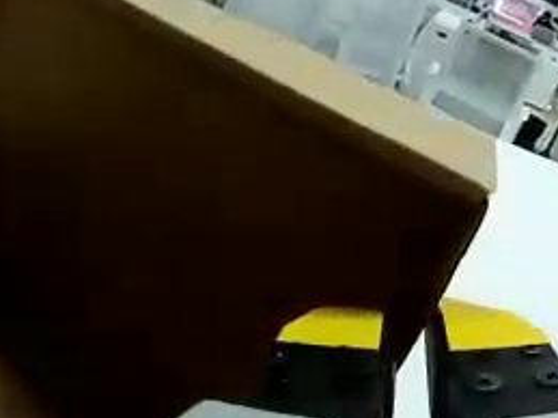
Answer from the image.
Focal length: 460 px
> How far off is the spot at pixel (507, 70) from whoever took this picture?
196 centimeters
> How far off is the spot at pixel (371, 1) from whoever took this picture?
97 centimeters
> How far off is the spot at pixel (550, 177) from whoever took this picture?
81 centimeters
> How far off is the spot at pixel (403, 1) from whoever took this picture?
95 centimeters
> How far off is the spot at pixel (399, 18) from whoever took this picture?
97 centimeters
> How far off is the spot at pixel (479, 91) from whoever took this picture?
206 centimeters
